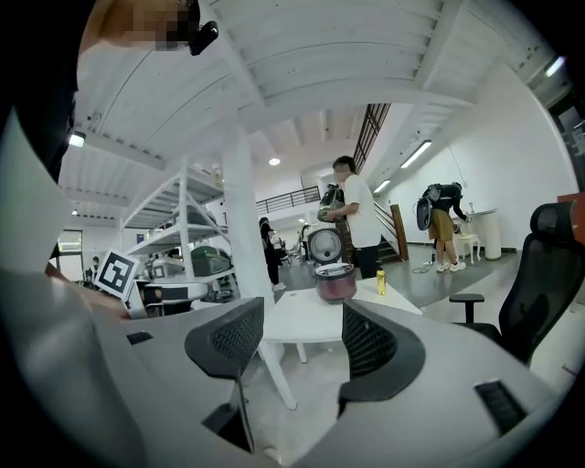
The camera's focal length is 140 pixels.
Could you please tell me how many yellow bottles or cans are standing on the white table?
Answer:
Just one
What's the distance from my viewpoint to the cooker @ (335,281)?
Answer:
0.70 metres
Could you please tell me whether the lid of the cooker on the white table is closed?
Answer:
No, it's open
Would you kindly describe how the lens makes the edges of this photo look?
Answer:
Curved and distorted, with dark corners
